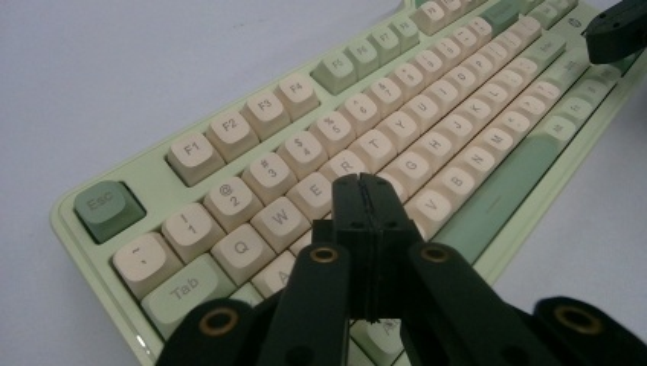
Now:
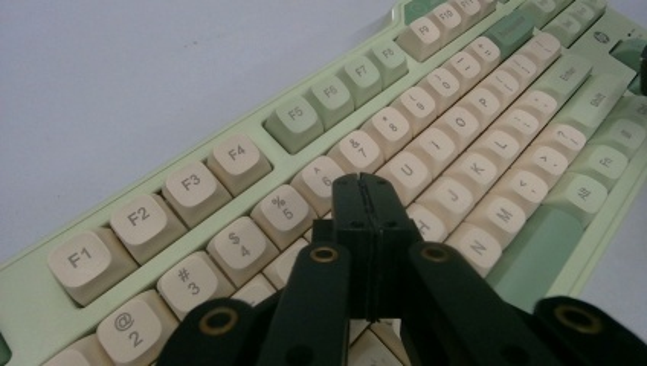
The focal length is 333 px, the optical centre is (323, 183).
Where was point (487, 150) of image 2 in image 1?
[483, 96]
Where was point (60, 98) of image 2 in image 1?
[137, 63]
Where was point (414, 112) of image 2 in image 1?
[426, 67]
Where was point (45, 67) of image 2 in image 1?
[123, 40]
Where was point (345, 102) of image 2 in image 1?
[373, 59]
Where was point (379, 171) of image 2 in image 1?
[401, 108]
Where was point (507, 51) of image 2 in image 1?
[498, 29]
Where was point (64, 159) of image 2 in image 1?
[146, 106]
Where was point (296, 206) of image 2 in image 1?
[342, 125]
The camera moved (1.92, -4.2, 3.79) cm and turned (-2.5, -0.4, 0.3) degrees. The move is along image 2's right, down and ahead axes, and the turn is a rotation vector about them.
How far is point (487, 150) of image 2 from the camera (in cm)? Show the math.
Same point in image 1: (483, 96)
Lens distortion: small
With the camera's turn undone = (483, 96) rotated by (2.5, 0.4, -0.3) degrees = (487, 79)
Shift in y = 79 − 150 = -71 px
Pixels from centre = 79 − 183 = -104 px
Depth = (focal length × move down − pixels from centre × move ahead) / shift = (333 × (-4.2) − (-104) × 3.79) / (-71) = (-1398.6 − (-394.16)) / (-71) = -1004.44 / (-71) = 14.1 cm
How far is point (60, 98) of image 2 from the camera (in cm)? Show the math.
Same point in image 1: (137, 63)
Lens distortion: small
With the camera's turn undone = (137, 63) rotated by (2.5, 0.4, -0.3) degrees = (136, 48)
Shift in x = 136 − 60 = 76 px
Pixels from centre = 136 − 323 = -187 px
Depth = (focal length × move right − pixels from centre × move ahead) / shift = (333 × 1.92 − (-187) × 3.79) / 76 = (639.36 − (-708.73)) / 76 = 1348.09 / 76 = 17.7 cm
